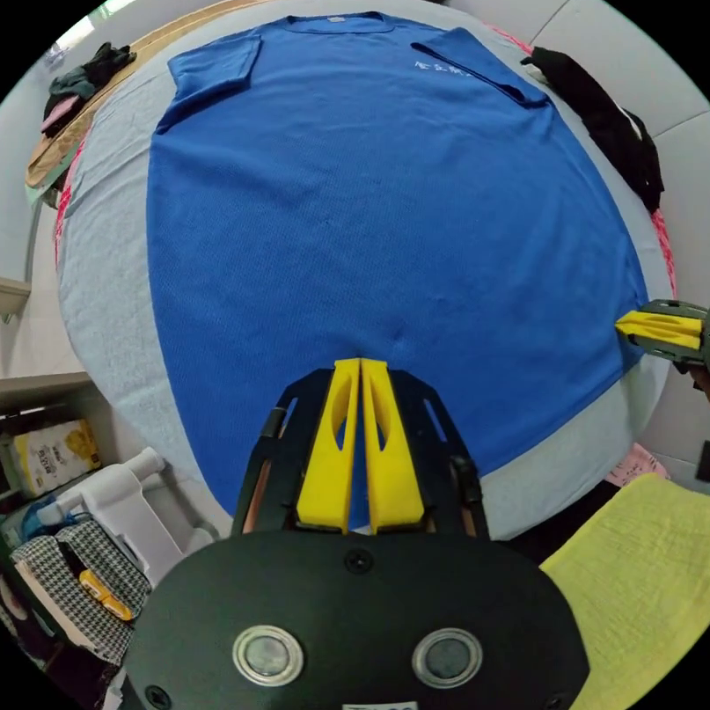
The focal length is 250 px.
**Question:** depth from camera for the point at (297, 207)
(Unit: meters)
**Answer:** Approximately 0.179 m

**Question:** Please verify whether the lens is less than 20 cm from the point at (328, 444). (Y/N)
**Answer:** Y

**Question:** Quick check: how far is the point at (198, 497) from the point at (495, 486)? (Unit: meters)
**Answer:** Approximately 1.220 m

